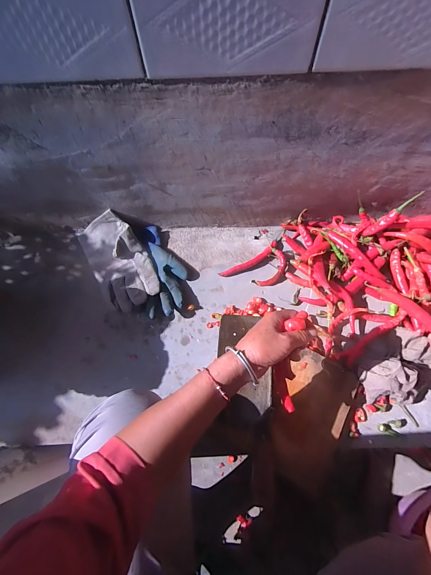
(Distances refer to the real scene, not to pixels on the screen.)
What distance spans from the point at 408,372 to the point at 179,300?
1.371ft

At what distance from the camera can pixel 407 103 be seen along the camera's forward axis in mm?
359

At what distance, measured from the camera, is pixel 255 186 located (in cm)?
49.3

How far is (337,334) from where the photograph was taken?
51.9 cm

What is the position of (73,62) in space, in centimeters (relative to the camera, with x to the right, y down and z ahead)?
(-17.8, -28.2, 31.9)

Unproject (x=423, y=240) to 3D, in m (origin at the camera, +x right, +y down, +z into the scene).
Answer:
(0.396, -0.089, 0.486)

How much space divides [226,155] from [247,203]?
12.7cm

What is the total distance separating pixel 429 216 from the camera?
56.3 cm

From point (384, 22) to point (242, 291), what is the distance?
1.401 ft

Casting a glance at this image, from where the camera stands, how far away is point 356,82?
334 mm

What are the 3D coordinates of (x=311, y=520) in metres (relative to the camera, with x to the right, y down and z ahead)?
(0.221, 0.534, 0.586)

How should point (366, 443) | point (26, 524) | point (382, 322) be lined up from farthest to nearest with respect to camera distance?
point (382, 322)
point (366, 443)
point (26, 524)

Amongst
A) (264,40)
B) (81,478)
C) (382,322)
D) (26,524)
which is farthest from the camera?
(382,322)

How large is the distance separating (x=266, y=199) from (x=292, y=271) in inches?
6.50

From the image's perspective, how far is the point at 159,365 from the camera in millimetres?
511

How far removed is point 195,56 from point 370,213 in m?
0.478

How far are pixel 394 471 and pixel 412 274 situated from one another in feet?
1.705

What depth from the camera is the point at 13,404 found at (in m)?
0.520

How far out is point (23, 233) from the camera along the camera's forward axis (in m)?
0.637

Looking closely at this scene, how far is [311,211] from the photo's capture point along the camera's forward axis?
0.566 m

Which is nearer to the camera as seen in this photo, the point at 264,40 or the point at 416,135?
the point at 264,40

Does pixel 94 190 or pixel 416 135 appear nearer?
pixel 416 135

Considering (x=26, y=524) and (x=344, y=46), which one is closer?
(x=26, y=524)
